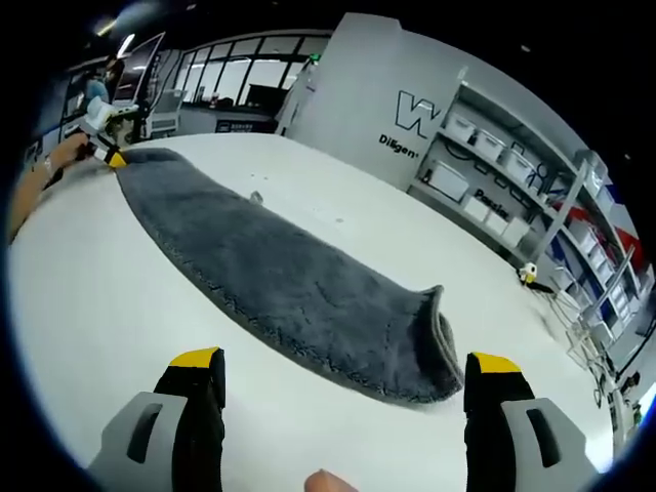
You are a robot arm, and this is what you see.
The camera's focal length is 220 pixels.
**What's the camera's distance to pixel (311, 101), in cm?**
About 223.8 cm

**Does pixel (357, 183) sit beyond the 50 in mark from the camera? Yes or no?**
No

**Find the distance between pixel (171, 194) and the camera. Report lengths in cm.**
About 25.7 cm

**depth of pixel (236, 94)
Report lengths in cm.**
About 315.5 cm

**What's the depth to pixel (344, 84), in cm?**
About 205.5 cm

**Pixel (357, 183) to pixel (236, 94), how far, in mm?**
About 4472 mm

